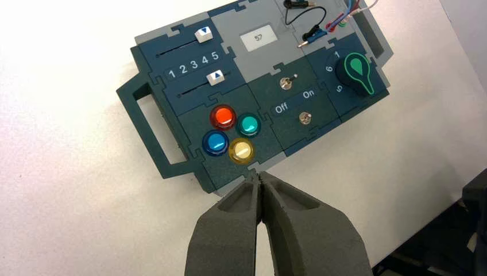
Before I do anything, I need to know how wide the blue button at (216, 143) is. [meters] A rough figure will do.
About 0.03 m
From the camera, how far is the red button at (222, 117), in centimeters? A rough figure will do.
About 30 cm
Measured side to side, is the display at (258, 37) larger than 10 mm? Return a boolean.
True
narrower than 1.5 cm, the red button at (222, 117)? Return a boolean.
False
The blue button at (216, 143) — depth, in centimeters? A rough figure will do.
About 30 cm
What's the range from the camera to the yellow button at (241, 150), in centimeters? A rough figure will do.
About 30 cm
